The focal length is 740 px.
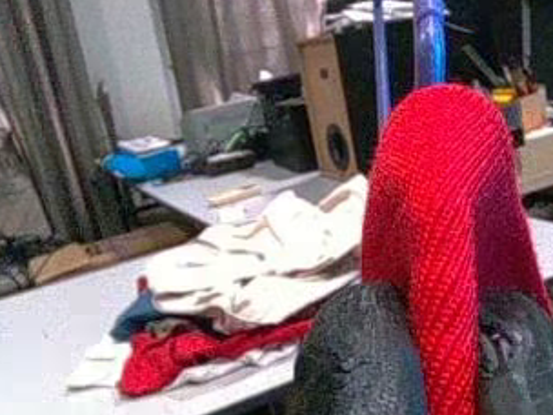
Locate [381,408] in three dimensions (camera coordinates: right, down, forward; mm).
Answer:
(9, 17, 61)

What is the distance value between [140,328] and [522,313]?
0.962m

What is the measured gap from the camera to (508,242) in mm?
86

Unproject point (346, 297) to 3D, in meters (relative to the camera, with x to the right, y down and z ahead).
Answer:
(0.008, 0.010, 0.078)

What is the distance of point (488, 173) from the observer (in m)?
0.081

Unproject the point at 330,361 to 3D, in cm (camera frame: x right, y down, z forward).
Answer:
(0.5, 1.5, 6.9)

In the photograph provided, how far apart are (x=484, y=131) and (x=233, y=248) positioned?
1017 millimetres

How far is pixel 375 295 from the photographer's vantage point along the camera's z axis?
0.252 ft

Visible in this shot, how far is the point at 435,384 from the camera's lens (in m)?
0.066

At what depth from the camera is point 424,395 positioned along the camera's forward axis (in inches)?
2.53

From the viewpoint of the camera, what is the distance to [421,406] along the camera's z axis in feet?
0.204

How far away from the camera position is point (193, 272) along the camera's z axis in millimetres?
1060

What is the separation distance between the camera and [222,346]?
0.890 meters

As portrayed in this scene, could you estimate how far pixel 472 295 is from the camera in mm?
72
